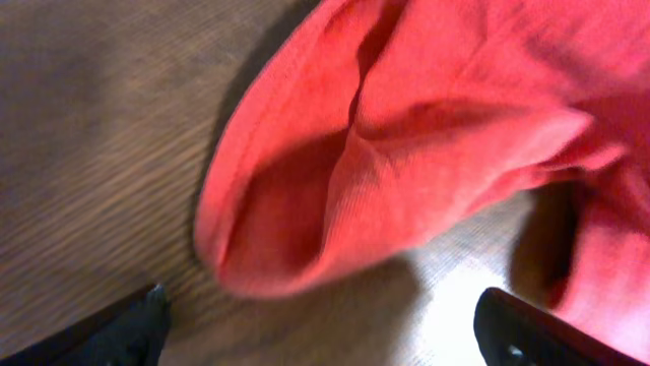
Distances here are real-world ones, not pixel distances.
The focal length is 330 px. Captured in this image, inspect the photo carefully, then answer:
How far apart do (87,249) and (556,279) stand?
0.167m

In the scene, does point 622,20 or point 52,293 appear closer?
point 52,293

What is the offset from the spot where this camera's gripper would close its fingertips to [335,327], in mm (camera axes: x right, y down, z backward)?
(5, 15, -17)

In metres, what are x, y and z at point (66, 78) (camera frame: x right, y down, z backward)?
(-0.089, -0.036, -0.113)

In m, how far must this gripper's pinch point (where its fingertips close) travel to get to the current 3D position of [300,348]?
0.027

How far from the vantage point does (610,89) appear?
0.130m

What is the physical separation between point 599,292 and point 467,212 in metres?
0.056

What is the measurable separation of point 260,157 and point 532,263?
11.0cm

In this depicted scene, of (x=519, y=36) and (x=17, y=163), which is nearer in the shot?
(x=17, y=163)

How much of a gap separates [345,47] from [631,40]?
116mm

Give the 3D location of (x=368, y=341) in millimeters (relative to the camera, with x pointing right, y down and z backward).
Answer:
(16, 55, -113)

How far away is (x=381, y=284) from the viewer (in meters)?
0.116

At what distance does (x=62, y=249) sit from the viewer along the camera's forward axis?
0.105 meters

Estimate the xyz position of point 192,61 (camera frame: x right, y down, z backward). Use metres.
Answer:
(-0.047, -0.044, -0.120)

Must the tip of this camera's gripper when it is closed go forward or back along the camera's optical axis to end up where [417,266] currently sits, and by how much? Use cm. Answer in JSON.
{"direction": "forward", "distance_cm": 2.4}

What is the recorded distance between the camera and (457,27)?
12.5 centimetres

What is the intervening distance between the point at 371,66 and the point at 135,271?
10.9 cm

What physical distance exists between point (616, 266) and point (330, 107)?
12.1cm

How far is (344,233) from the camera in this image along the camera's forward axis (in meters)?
0.104

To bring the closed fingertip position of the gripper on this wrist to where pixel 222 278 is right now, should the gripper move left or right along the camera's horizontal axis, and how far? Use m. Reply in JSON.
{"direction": "left", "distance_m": 0.032}

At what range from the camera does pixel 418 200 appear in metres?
0.107

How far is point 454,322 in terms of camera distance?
0.118 meters

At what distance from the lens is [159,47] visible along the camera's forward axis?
0.119 m

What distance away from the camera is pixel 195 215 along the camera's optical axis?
0.112 metres
